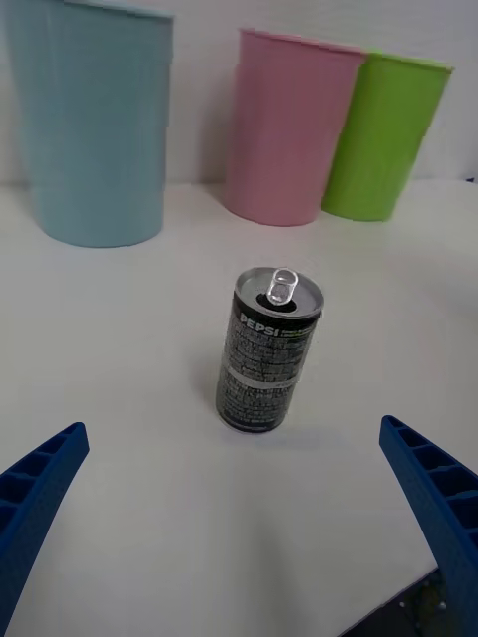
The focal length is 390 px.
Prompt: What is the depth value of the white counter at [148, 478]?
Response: 9.1 inches

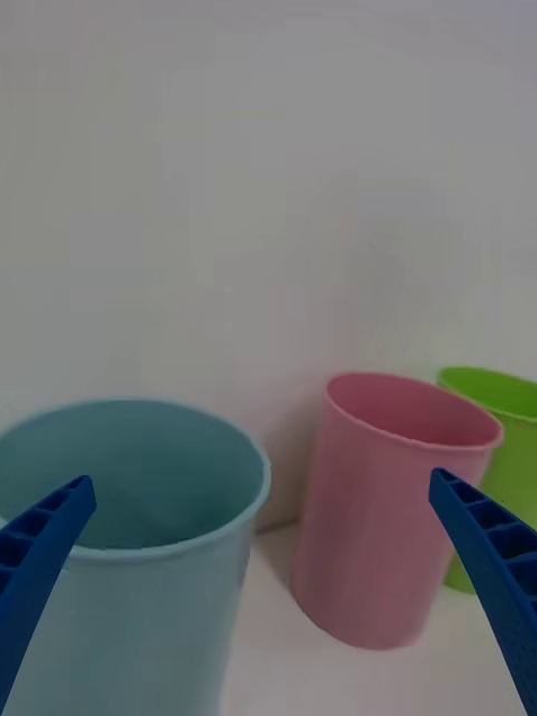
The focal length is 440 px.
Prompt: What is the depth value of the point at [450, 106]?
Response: 17.9 inches

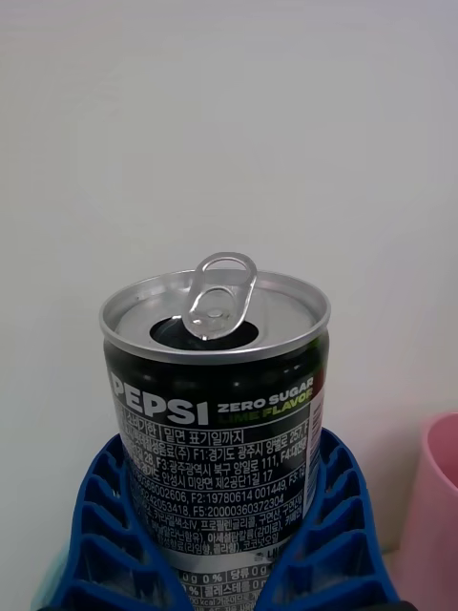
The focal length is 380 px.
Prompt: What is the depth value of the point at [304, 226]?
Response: 11.0 inches

